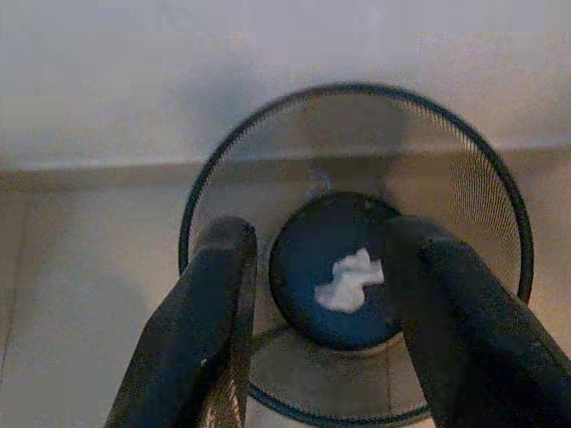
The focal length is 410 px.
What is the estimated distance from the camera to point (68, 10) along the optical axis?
0.252 meters

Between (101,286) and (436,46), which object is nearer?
(436,46)

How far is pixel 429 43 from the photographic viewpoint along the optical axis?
270 millimetres

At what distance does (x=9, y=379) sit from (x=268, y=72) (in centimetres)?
62.3

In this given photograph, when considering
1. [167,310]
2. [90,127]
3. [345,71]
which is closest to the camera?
[167,310]

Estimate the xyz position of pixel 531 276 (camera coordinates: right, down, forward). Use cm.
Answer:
(19.4, 4.9, 31.6)

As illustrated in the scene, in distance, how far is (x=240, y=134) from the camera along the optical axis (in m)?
0.351

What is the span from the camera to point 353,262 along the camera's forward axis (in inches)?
21.66

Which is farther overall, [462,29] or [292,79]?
[292,79]

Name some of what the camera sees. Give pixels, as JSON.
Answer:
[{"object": "round black mesh wastebasket", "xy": [489, 193]}]

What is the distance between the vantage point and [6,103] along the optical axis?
37.5 cm

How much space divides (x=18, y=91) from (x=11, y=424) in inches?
20.12

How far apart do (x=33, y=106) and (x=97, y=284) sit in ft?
1.048

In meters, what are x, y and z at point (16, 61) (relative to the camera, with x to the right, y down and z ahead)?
(-0.206, -0.117, 0.307)

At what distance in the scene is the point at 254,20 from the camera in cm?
25.5

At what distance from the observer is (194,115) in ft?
1.247

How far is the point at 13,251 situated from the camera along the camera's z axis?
26.15 inches

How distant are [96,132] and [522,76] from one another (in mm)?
404
